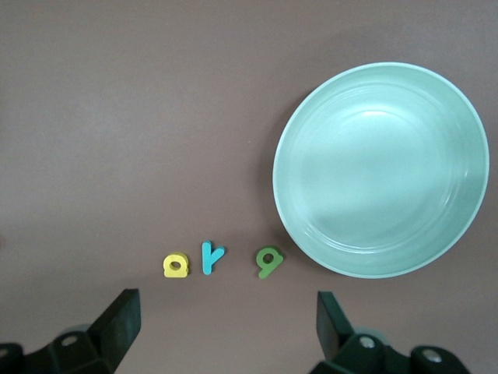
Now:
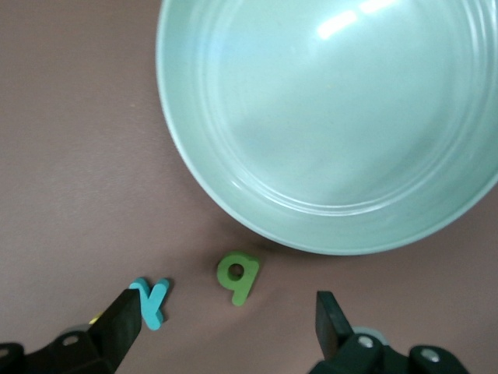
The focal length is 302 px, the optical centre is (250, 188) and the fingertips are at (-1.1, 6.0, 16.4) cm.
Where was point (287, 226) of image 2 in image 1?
[310, 244]
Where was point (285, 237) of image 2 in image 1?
[308, 250]
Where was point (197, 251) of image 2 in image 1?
[249, 237]
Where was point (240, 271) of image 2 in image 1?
[269, 259]
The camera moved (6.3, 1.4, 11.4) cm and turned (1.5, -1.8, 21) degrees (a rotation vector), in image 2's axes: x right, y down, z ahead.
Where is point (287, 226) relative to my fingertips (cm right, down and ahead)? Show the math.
In image 1: (310, 244)
Lens distortion: small
With the camera's turn undone = (310, 244) rotated by (-1.5, 1.8, -21) degrees = (338, 225)
Shift in x = 338 − 287 = 51 px
Pixels from centre = 338 − 250 = 88 px
Depth = (focal length × move right − pixels from centre × move ahead) ÷ shift = (302 × 6.3 − 88 × 11.4) ÷ 51 = (1902.6 − 1003.2) ÷ 51 = 899.4 ÷ 51 = 17.6 cm
Right of the camera = (x − centre x) × depth ÷ focal length = (287 − 250) × 17.6 ÷ 302 = 2.2 cm
Down from the camera = (y − centre y) × depth ÷ focal length = (226 − 188) × 17.6 ÷ 302 = 2.2 cm
From the fingertips = (right, down, depth) − fingertips = (2.2, 2.2, 17.6) − (-1.1, 6.0, 16.4) = (3.3, -3.8, 1.2) cm
Between the fingers? no
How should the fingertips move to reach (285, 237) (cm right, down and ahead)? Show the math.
In image 1: (308, 250)
Lens distortion: small
With the camera's turn undone = (308, 250) rotated by (-1.5, 1.8, -21) degrees = (338, 232)
Shift in x = 338 − 285 = 53 px
Pixels from centre = 338 − 250 = 88 px
Depth = (focal length × move right − pixels from centre × move ahead) ÷ shift = (302 × 6.3 − 88 × 11.4) ÷ 53 = (1902.6 − 1003.2) ÷ 53 = 899.4 ÷ 53 = 17.0 cm
Right of the camera = (x − centre x) × depth ÷ focal length = (285 − 250) × 17.0 ÷ 302 = 2.0 cm
Down from the camera = (y − centre y) × depth ÷ focal length = (237 − 188) × 17.0 ÷ 302 = 2.8 cm
From the fingertips = (right, down, depth) − fingertips = (2.0, 2.8, 17.0) − (-1.1, 6.0, 16.4) = (3.1, -3.2, 0.6) cm
Between the fingers? no
